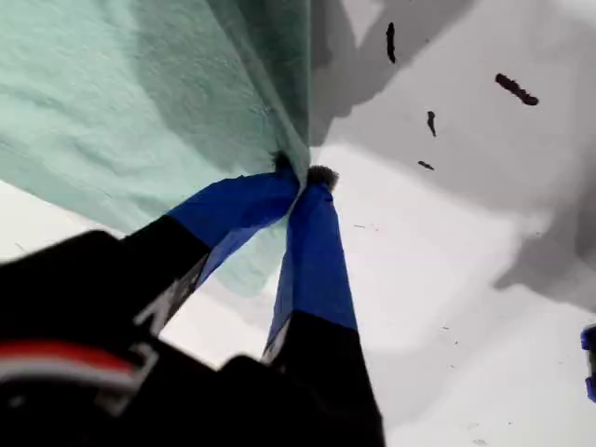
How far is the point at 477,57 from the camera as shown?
0.472 feet

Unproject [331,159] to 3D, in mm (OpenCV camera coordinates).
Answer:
(15, -26, 184)

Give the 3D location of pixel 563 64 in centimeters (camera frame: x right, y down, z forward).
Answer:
(8.0, -4.8, 13.8)

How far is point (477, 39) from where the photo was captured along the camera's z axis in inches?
5.54

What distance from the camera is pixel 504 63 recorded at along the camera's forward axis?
14.3 centimetres

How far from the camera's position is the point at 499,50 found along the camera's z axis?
0.461 ft

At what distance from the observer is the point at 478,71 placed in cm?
14.6

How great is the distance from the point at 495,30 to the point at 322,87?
57 mm

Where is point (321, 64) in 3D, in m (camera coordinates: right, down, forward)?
(0.009, -0.055, 0.159)

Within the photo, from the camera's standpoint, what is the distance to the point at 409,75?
15.4 cm

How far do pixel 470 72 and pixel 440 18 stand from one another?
0.065 ft

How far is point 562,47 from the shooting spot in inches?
5.30

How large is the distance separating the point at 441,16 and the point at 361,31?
0.081 ft

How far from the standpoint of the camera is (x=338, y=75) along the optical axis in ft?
0.526

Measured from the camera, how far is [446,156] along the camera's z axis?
169mm

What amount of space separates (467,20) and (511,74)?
0.023 meters
